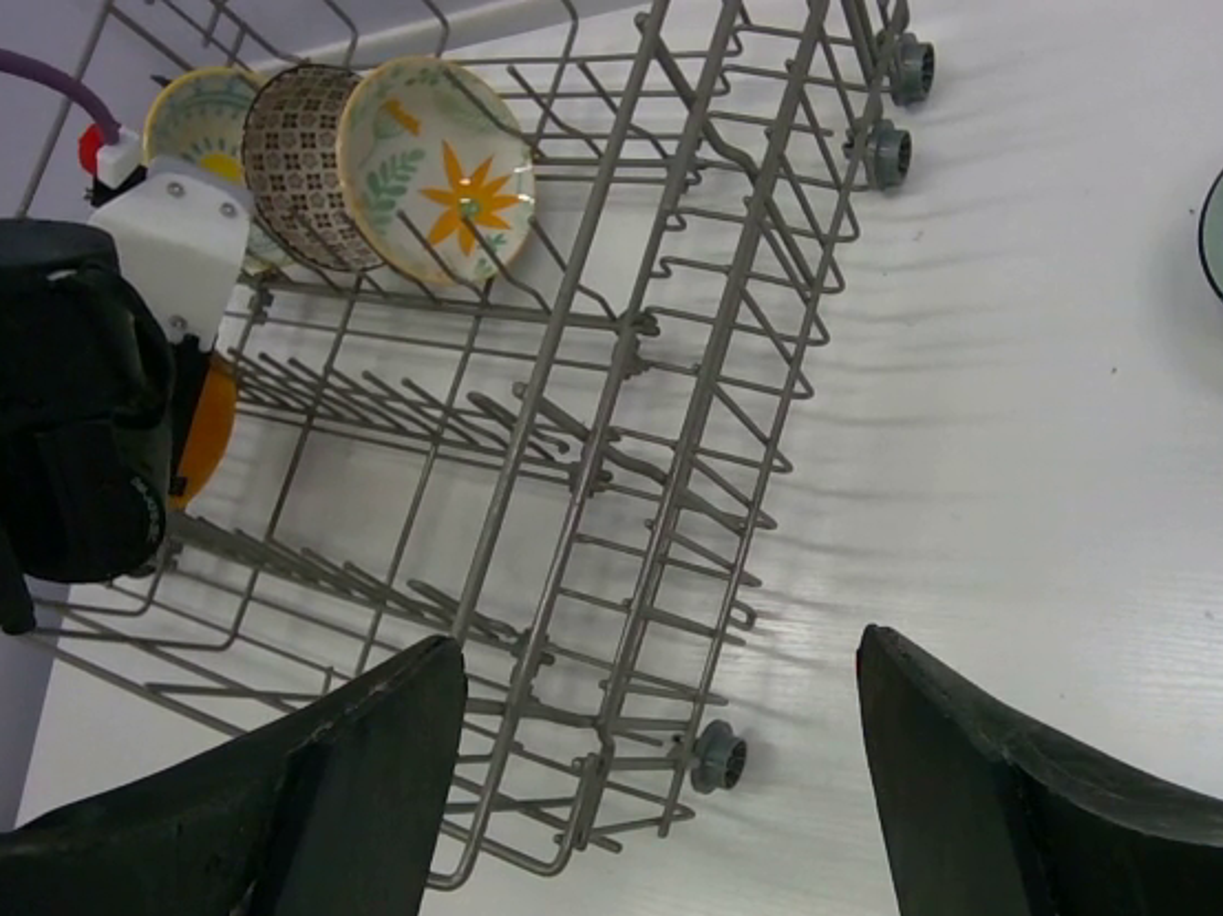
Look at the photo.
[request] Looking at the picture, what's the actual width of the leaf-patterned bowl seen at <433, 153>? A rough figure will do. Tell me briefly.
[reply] It measures about 0.11 metres.
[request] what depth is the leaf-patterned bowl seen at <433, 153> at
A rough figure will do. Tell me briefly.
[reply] I'd estimate 0.52 metres.
